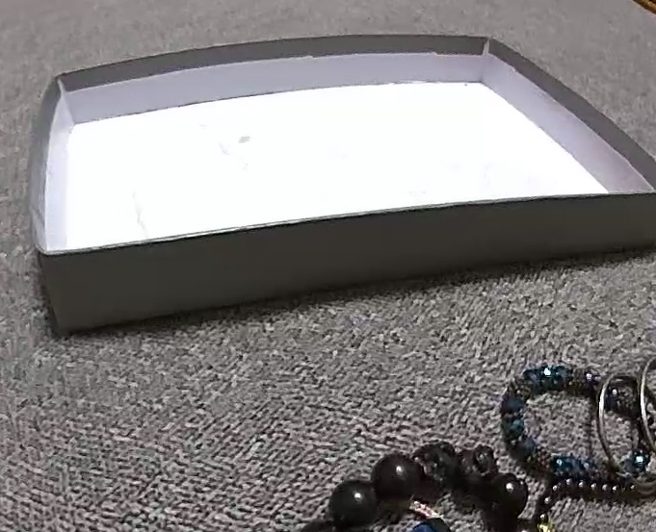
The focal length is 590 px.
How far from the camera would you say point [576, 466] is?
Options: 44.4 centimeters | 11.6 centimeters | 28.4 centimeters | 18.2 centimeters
18.2 centimeters
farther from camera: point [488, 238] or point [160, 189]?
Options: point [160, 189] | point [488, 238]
point [160, 189]
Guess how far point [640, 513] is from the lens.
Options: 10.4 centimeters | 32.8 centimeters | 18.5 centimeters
18.5 centimeters
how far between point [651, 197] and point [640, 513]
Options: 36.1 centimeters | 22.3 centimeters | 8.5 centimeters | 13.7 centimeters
13.7 centimeters
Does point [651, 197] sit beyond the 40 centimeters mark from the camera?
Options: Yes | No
No
